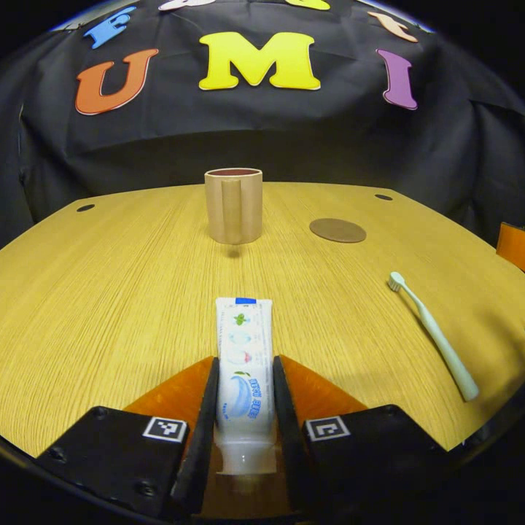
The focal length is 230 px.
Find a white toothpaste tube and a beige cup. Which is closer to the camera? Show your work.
White toothpaste tube: pixel (243, 364), depth ≈ 12.6 cm
Beige cup: pixel (232, 205), depth ≈ 25.6 cm
Depths: 12.6 < 25.6
Answer: white toothpaste tube
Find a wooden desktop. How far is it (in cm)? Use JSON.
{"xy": [90, 291], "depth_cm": 21.1}
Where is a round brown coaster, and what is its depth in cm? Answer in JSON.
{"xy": [337, 230], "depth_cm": 33.1}
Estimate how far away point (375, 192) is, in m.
0.575
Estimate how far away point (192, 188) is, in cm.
57.9
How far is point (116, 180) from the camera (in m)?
0.618
